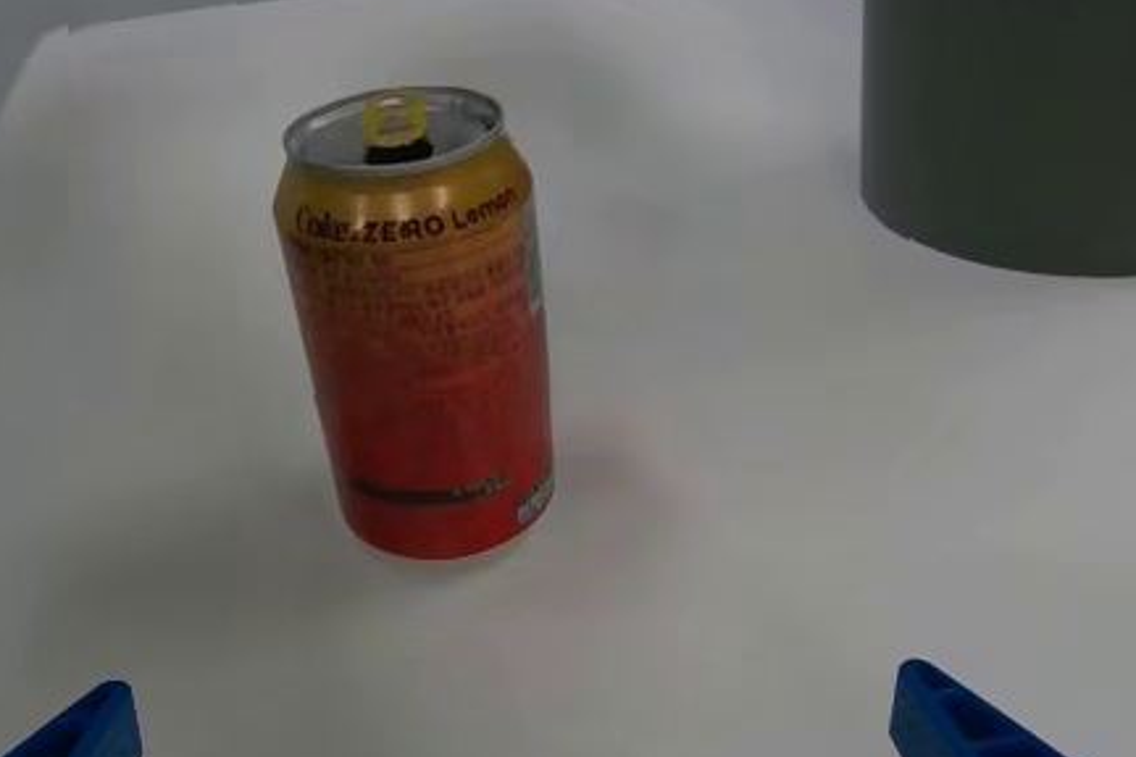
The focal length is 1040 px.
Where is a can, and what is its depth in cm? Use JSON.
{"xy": [414, 251], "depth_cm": 23.9}
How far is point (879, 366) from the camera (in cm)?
37.1
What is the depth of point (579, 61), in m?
0.691
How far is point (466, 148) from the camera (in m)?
0.240
